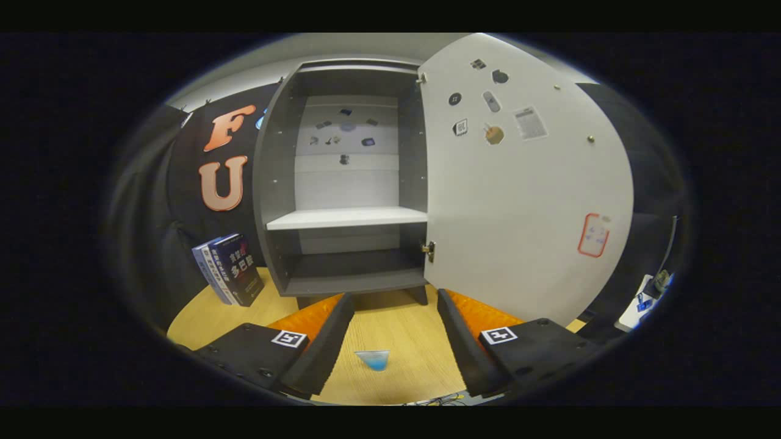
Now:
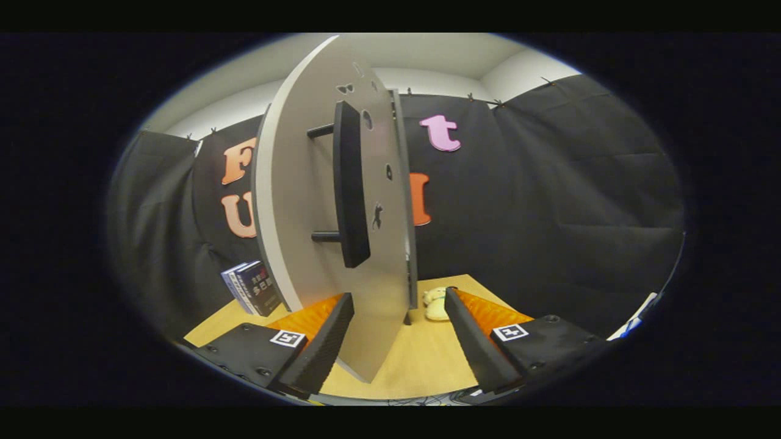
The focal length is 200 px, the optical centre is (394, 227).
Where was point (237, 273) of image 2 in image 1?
[212, 247]
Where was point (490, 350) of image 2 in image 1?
on the gripper
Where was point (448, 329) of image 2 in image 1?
hidden
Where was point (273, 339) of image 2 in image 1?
on the gripper
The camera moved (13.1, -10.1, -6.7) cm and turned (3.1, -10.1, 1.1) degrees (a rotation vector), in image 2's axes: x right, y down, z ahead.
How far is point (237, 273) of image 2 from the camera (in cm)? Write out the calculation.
Match in image 1: (212, 247)
Lens distortion: too large to triangulate
Estimated depth ≈ 52.7 cm
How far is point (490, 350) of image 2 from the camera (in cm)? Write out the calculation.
Match in image 1: it moves with the camera, so can't triangulate
Estimated depth ≈ 7.0 cm
